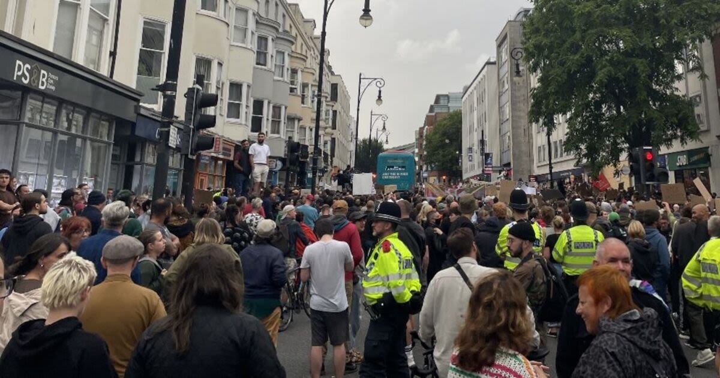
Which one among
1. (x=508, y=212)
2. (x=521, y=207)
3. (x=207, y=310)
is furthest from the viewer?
(x=508, y=212)

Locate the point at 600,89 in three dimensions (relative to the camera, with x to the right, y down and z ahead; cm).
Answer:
(1319, -545, 2603)

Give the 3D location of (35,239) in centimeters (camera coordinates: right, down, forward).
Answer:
(-360, 56, 527)

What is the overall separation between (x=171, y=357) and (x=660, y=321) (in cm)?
283

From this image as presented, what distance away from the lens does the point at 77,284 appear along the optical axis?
97.3 inches

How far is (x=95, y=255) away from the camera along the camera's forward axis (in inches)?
170

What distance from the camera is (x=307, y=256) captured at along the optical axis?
5758mm

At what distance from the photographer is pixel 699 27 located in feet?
79.2

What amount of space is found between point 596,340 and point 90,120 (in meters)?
14.5

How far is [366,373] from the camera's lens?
4754mm

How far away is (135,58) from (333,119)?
37866mm

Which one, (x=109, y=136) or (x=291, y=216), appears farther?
(x=109, y=136)

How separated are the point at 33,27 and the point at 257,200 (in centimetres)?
694

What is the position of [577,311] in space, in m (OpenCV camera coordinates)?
(1.26, 0.71, 2.75)

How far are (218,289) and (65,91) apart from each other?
11723mm

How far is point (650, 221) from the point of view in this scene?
796 centimetres

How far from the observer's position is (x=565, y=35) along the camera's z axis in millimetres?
26781

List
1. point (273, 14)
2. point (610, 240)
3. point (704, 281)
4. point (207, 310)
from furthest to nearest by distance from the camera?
point (273, 14)
point (704, 281)
point (610, 240)
point (207, 310)

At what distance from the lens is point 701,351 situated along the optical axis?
22.4ft

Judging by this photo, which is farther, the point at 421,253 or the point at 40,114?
the point at 40,114

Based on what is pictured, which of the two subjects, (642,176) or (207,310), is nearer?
(207,310)

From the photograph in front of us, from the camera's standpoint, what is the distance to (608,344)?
2.43 metres

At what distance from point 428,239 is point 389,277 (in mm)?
3879
